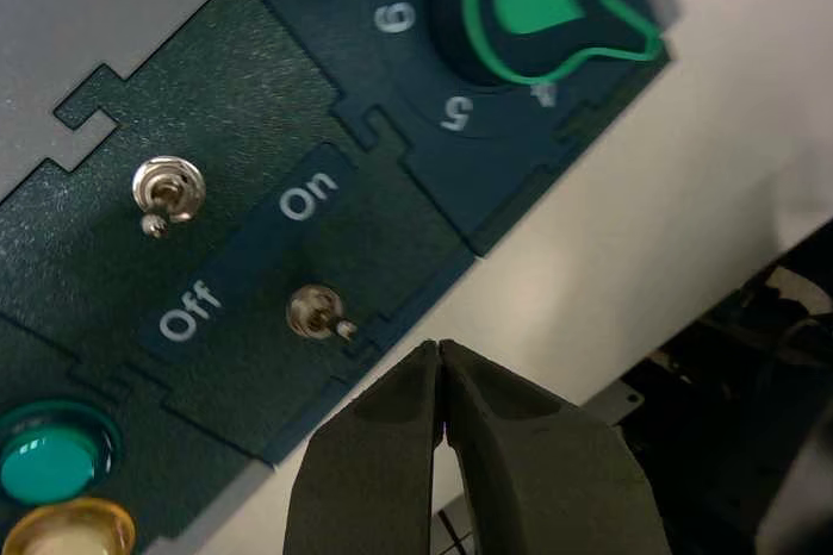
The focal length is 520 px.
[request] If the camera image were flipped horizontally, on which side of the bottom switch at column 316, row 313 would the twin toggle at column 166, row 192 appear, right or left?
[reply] Right
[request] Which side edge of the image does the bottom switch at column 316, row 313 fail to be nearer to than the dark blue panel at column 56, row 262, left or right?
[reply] Left
